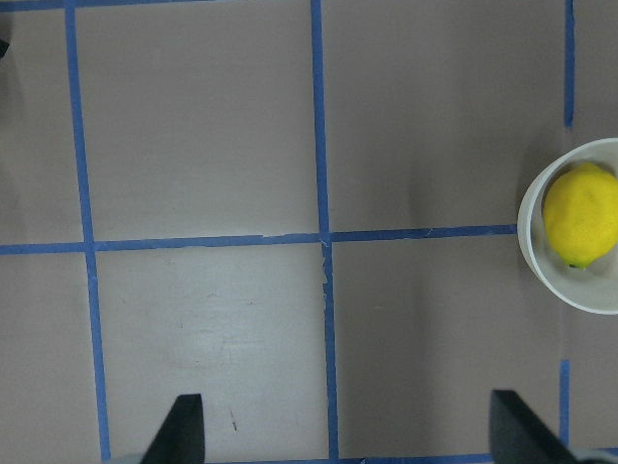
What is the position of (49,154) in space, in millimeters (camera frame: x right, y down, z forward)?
(-259, -77, 466)

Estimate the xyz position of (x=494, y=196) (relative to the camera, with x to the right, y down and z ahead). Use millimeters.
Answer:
(185, -36, 467)

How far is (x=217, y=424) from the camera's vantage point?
1.604 ft

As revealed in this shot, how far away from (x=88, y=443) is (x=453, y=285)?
416mm

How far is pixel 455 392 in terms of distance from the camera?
484mm

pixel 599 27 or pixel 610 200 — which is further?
pixel 599 27

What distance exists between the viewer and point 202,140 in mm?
464

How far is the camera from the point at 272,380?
1.590ft

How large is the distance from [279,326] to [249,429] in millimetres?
115

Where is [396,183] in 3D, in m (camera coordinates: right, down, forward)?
(0.087, -0.049, 0.466)

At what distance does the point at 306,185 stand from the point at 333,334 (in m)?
0.155

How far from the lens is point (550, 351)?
0.480 metres

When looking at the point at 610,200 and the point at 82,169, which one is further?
the point at 82,169

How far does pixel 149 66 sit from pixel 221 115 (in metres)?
0.084

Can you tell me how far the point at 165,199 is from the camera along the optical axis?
0.469 m

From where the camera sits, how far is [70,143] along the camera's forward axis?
0.465 metres

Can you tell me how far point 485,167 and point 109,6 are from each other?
40.1 centimetres

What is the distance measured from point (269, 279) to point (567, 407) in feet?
1.101

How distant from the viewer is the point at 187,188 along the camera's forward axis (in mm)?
468

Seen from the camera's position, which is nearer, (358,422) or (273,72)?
(273,72)

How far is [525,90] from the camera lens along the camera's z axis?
0.457 metres
